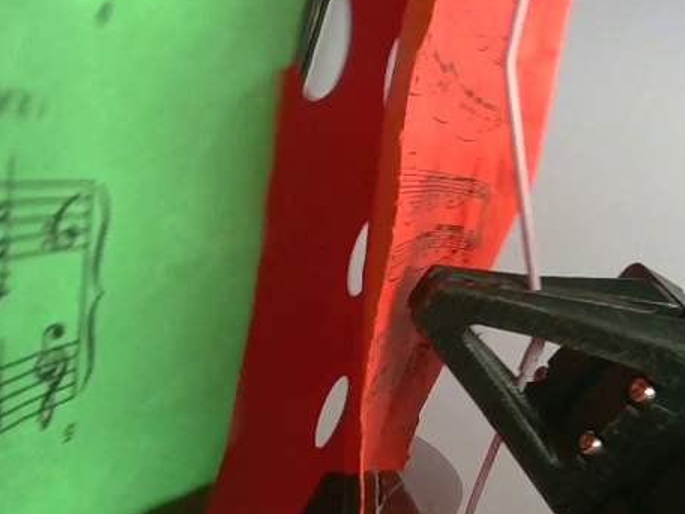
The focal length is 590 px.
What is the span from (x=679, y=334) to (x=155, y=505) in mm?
131

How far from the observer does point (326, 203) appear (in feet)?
0.374

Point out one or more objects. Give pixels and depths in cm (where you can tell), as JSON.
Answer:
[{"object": "red sheet", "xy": [454, 200]}, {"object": "perforated plate", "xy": [311, 322], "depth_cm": 11.9}]

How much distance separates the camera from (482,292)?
0.152 meters

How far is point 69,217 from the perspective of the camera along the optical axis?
2.43 inches

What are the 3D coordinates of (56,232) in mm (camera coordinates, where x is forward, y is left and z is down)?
(61, 29, -2)

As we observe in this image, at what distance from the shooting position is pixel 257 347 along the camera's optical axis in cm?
10.9

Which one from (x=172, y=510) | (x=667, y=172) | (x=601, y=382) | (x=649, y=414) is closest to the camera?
(x=172, y=510)

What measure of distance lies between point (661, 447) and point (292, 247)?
0.113 m

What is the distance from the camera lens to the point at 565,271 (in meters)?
0.567

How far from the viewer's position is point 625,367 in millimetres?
162

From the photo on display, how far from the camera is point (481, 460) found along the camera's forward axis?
642 mm

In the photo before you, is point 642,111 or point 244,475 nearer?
point 244,475

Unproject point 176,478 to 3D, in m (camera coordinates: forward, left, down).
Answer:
(0.095, 0.027, 0.037)

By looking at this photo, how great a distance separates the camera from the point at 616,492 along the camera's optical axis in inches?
6.17

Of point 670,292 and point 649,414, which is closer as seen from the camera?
point 649,414

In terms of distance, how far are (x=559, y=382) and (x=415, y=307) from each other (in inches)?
2.37

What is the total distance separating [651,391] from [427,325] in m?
0.060
